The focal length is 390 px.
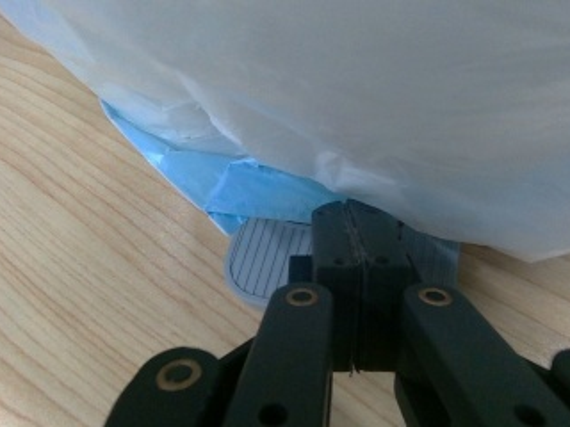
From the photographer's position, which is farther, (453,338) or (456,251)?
(456,251)

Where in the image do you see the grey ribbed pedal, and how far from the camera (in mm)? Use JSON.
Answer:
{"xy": [268, 258], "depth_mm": 103}

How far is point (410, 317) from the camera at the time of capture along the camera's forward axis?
0.065 metres

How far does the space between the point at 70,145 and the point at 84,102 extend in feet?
0.104

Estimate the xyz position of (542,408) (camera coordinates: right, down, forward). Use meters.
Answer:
(0.030, 0.023, 0.043)

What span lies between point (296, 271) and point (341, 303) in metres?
0.015

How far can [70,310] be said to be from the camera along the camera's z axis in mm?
134

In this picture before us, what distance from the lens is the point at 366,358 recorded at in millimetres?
79

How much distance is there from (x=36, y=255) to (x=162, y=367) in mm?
120

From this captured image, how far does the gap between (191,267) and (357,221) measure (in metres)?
0.068

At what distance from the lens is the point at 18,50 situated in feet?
0.819

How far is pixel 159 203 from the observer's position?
15.5cm

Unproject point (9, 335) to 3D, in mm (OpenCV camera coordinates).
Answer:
(-90, 40, 132)

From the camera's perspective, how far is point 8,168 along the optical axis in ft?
0.602

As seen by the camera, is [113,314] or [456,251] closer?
[456,251]

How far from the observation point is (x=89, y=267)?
0.143m

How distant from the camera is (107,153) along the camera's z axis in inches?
6.98

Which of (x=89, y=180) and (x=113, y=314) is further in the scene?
(x=89, y=180)
